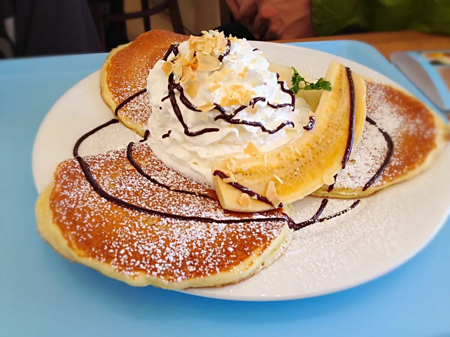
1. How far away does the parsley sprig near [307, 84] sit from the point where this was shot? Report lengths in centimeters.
38.5 centimeters.
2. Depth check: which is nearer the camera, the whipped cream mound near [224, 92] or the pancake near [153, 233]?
The pancake.
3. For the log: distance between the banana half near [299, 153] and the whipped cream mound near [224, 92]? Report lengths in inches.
2.1 inches.
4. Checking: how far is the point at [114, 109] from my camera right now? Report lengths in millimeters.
358 millimeters.
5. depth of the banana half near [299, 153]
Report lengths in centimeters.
32.2 centimeters.
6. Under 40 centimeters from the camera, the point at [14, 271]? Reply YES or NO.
YES.
